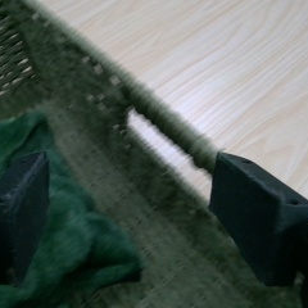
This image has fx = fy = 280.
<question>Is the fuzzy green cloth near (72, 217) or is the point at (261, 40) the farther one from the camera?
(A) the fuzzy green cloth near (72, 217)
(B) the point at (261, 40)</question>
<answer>B</answer>
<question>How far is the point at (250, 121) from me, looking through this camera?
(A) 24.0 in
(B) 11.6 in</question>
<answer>B</answer>
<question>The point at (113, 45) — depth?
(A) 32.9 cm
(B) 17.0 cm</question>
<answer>A</answer>
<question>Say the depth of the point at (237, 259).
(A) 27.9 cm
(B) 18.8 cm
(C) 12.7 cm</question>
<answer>B</answer>
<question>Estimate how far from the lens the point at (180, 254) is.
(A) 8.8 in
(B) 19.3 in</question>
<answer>A</answer>
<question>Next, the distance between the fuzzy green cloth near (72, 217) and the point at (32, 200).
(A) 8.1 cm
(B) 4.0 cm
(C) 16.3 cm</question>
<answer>A</answer>
